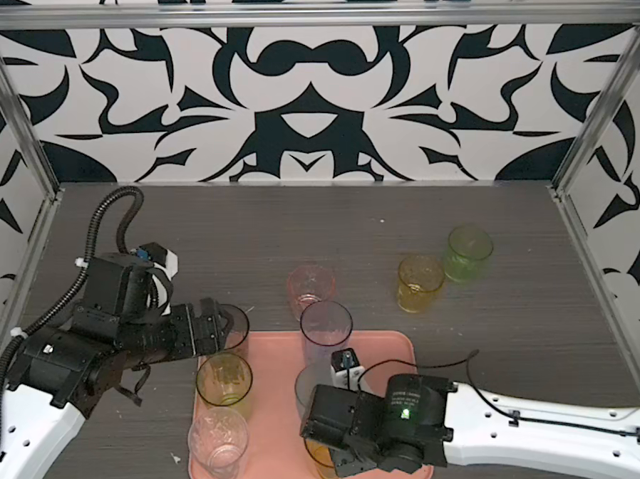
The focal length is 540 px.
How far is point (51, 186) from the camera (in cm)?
125.5
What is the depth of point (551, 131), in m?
1.19
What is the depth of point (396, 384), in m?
0.54
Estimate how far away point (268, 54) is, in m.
1.04
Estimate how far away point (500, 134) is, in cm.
118.9
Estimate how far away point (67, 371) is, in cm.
48.2
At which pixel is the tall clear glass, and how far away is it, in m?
(219, 445), 0.850 m
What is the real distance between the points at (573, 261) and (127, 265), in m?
0.95
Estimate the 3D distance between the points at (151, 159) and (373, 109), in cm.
50.9
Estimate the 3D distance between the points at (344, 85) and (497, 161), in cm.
42.0
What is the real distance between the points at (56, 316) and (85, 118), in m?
0.73
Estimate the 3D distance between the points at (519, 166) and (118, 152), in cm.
91.7
